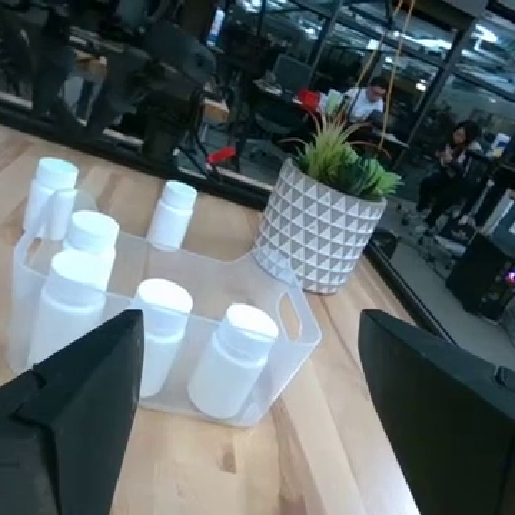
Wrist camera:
Q: If the potted plant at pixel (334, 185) gets picked up only if it is not farther from the camera than the cap at pixel (93, 233), does the potted plant get picked up?
A: No.
Q: If the potted plant were turned to face the cap at pixel (93, 233), would it be facing to the right or left in the photo?
A: Left.
Q: Which way should the camera pan to push the cap at pixel (93, 233) out of the frame as quickly as possible: left or right?
A: Right.
Q: To touch the cap at pixel (93, 233), would the camera have to travel farther than the potted plant is from it?
A: No.
